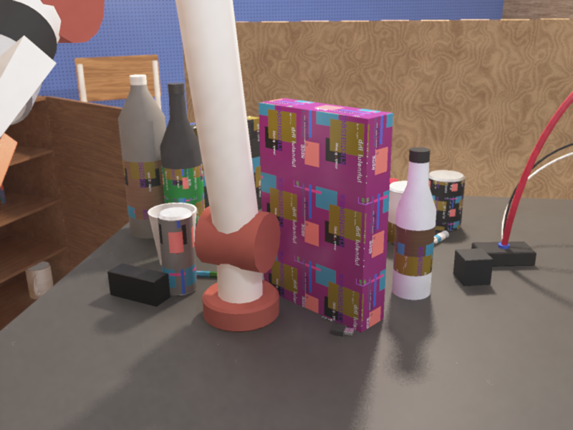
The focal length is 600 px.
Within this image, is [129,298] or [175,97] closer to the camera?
[129,298]

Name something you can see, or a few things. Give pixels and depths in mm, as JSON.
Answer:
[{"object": "box", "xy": [328, 206], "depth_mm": 822}, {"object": "bottle", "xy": [415, 231], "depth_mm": 892}, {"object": "can", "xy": [448, 198], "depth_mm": 1170}]

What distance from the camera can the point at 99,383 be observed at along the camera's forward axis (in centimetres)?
73.7

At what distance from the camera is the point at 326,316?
2.886 feet

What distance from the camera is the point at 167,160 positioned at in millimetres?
1104

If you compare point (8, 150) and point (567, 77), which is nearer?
point (8, 150)

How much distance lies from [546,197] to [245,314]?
106.9 cm

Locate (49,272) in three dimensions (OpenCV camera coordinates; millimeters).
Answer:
(-797, 194, 2019)

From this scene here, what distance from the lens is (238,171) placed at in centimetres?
77.3

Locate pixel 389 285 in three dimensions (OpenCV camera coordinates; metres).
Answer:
(0.168, 0.115, 0.977)

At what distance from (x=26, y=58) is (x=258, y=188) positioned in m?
0.899

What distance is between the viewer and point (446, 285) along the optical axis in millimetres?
974

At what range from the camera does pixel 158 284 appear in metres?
0.914

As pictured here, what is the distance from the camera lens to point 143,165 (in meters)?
1.137

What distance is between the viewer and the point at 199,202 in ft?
3.751

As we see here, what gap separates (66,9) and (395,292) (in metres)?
0.621

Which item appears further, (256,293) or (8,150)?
(256,293)

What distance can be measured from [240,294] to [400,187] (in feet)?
1.371
